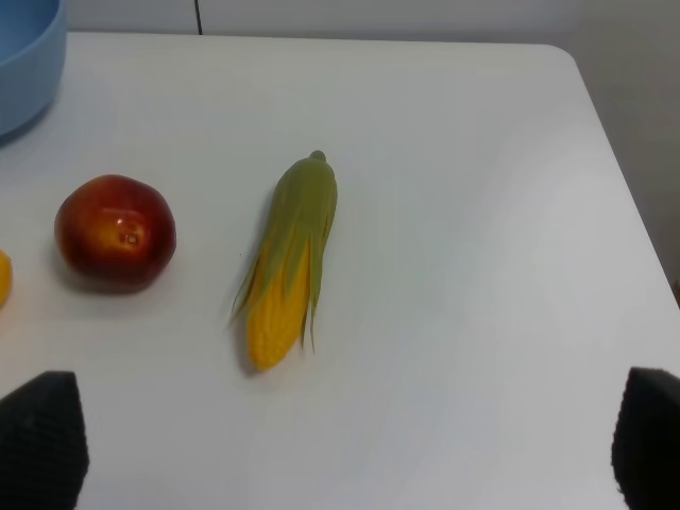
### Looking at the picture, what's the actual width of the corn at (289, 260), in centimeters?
Roughly 4.9 centimeters.

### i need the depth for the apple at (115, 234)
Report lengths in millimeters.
417 millimeters from the camera.

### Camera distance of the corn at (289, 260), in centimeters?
I'd estimate 44.2 centimeters.

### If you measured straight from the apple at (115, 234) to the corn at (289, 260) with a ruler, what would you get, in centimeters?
Approximately 11.3 centimeters.

